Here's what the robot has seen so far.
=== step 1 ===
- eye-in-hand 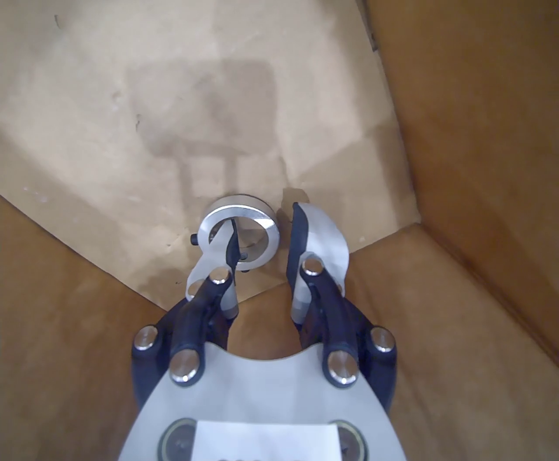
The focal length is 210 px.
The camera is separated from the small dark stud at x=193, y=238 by 5in.
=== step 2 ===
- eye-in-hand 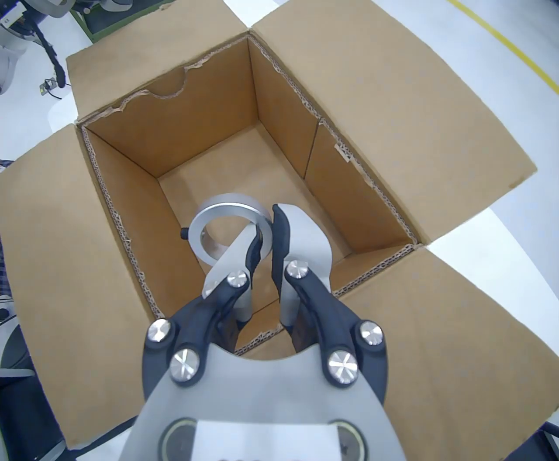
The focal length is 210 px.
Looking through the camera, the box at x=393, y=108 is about 8in away.
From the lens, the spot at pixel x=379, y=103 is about 8in away.
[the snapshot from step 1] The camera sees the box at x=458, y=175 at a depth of 3in.
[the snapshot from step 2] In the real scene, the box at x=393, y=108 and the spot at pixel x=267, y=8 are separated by 20in, point to point.
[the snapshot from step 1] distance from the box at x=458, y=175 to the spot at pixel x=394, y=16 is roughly 3in
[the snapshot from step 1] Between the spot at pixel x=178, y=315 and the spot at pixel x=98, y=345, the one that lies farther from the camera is the spot at pixel x=98, y=345.
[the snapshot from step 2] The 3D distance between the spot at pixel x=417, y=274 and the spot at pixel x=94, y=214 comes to 12in.
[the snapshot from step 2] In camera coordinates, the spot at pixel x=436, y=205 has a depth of 7in.
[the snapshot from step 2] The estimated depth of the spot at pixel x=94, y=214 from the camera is 8in.
